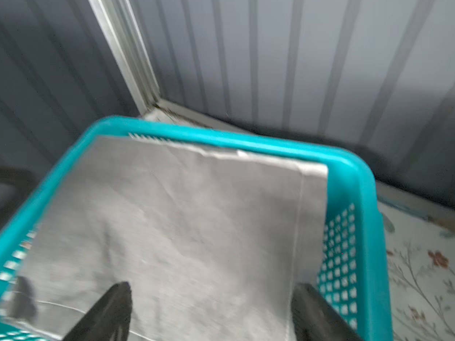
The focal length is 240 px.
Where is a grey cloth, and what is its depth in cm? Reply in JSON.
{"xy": [199, 224], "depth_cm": 24.0}
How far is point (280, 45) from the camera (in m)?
0.327
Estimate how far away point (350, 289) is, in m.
0.200
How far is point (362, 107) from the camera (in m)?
0.307
